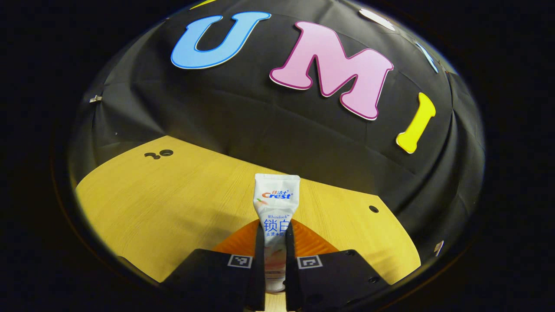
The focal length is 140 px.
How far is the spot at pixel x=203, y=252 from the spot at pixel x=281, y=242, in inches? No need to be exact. Approx. 3 inches.
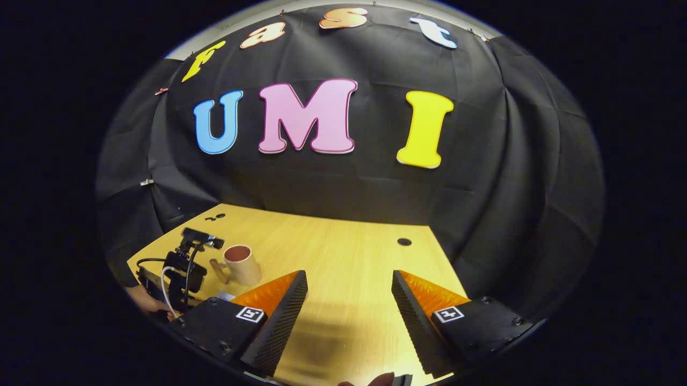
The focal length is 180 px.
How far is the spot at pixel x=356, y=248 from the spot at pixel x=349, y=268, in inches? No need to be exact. Approx. 4 inches.
